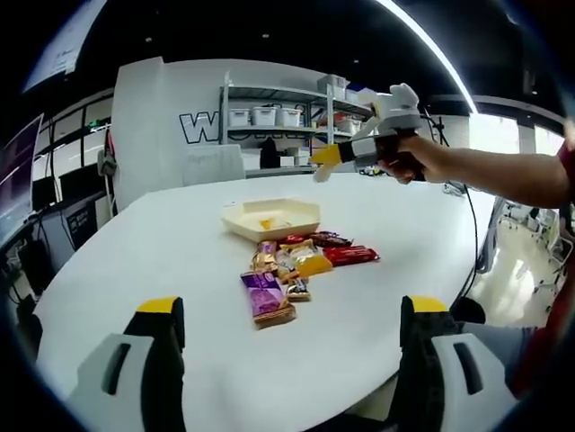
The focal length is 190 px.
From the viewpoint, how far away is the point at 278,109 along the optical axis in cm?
217.5

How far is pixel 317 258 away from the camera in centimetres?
25.7

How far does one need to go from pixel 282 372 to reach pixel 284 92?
2.85m

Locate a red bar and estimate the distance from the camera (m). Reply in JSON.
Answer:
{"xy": [350, 256], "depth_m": 0.265}

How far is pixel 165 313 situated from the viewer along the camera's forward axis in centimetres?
7.2

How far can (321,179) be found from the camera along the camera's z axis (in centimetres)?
28.7

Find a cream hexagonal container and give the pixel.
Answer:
(244,226)

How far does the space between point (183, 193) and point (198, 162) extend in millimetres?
442

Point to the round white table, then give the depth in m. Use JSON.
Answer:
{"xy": [162, 253], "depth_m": 0.286}

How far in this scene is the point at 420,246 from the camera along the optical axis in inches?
11.89

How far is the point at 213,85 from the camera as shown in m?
2.17

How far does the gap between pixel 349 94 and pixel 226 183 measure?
280.9 cm

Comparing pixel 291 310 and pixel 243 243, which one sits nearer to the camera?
pixel 291 310

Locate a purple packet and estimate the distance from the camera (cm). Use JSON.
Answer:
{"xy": [269, 297], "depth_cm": 18.1}

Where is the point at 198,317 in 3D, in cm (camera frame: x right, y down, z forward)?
(-10.0, 10.8, 16.5)

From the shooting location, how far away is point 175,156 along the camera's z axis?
2.19m

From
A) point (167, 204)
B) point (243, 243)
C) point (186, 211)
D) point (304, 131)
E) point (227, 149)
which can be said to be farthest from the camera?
point (304, 131)

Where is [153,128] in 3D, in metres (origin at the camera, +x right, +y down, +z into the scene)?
(-1.876, -1.194, 1.865)

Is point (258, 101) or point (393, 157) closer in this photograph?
point (393, 157)

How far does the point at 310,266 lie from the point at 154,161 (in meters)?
2.70

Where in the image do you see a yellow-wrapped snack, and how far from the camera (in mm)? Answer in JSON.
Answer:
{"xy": [267, 221], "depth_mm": 364}

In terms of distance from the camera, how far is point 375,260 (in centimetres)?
27.0
